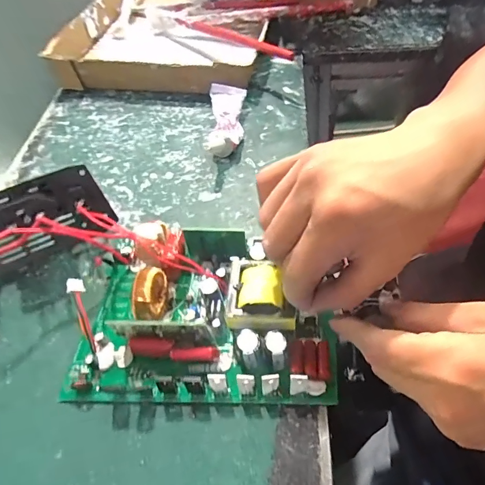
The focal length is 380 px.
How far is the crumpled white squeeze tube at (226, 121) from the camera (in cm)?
38.8
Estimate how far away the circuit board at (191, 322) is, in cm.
26.0
